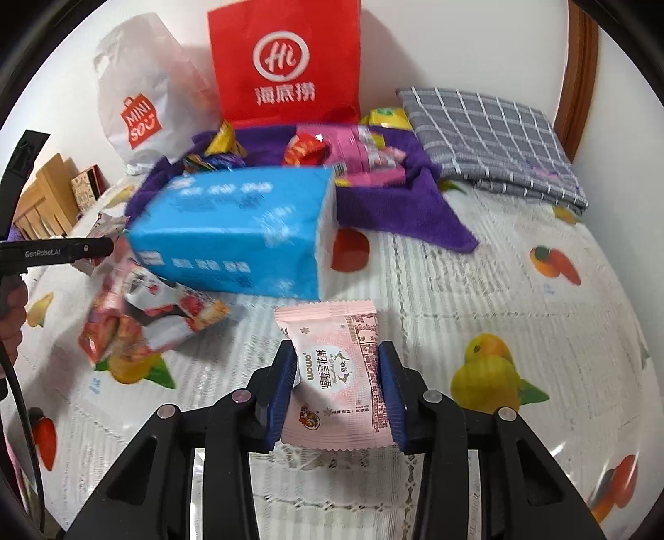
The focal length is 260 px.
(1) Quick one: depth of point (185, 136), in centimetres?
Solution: about 32.8 cm
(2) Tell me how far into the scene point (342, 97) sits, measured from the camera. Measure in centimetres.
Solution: about 30.7 cm
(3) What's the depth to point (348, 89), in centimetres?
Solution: about 29.6 cm
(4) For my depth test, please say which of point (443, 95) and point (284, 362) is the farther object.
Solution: point (443, 95)
